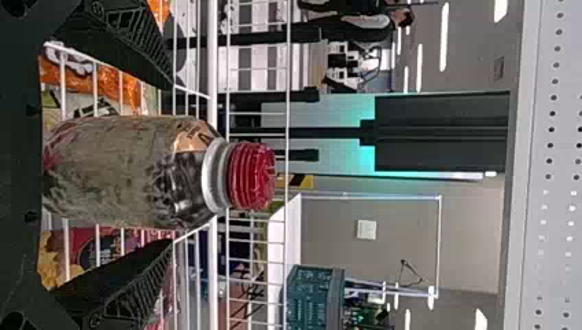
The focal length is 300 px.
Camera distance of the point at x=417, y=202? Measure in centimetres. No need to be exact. 189 cm
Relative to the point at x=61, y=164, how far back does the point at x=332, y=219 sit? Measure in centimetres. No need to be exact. 190 cm
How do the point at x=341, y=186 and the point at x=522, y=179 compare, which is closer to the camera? the point at x=522, y=179
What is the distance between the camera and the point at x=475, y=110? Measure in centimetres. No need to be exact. 120 cm
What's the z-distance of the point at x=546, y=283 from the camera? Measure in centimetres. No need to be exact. 31 cm
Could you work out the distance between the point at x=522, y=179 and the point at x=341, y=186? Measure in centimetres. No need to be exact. 174 cm
